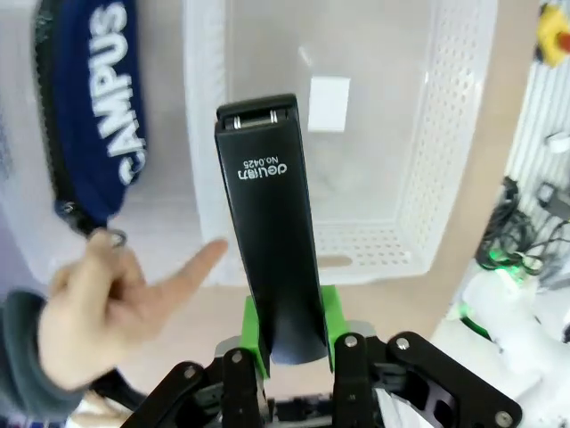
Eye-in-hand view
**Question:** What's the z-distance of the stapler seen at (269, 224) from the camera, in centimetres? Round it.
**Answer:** approx. 11 cm

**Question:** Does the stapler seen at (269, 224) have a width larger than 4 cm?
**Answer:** no

